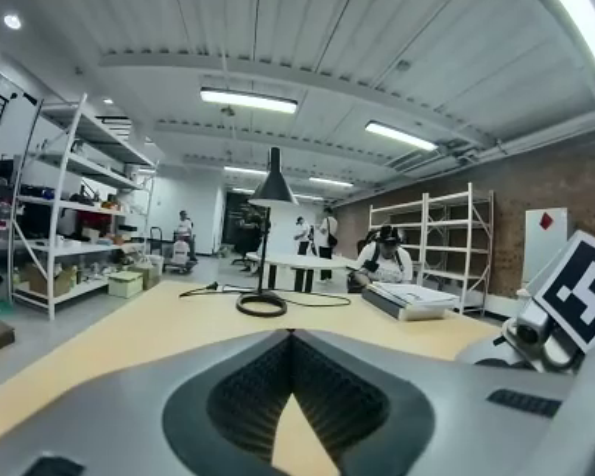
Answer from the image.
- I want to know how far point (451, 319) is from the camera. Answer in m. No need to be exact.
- Around 0.64 m.
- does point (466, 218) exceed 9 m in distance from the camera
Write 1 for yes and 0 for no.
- 0
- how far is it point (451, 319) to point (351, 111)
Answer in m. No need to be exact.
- About 3.26 m.
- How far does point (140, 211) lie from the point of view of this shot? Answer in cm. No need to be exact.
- That's 296 cm.
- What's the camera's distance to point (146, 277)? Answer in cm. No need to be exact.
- Point (146, 277) sits about 278 cm away.
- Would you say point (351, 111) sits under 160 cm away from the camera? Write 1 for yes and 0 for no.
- 0
